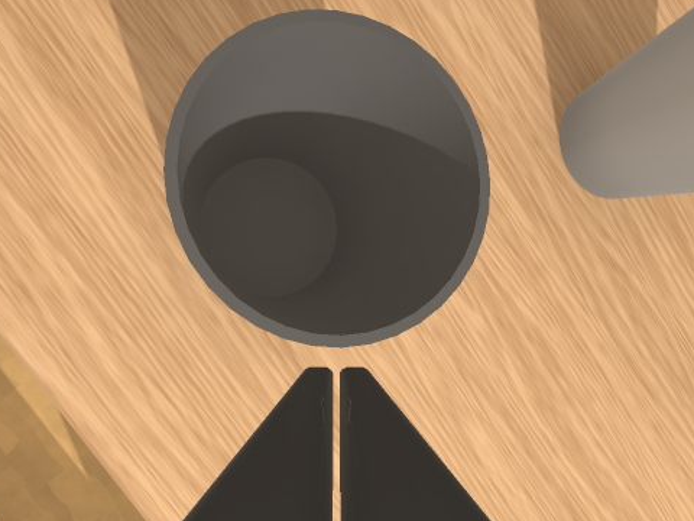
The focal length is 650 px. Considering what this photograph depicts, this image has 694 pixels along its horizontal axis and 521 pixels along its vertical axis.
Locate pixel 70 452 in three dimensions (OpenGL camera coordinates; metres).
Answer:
(-0.440, -0.304, -1.011)

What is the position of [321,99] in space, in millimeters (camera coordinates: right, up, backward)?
(-8, 49, -203)

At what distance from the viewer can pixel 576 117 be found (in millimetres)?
281

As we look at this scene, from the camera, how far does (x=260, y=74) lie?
0.594 feet

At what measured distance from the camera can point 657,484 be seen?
29.4 cm

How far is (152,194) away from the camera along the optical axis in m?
0.238

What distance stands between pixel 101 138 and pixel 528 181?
0.175 metres

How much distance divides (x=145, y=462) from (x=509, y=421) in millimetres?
148

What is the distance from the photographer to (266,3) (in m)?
0.258

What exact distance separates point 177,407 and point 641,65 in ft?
0.681

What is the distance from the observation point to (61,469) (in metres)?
1.005

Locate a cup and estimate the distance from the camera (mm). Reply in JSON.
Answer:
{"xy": [327, 178], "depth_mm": 248}

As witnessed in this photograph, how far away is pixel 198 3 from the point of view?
250mm

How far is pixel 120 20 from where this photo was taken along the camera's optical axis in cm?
24.1

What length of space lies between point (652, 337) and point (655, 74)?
0.411 ft
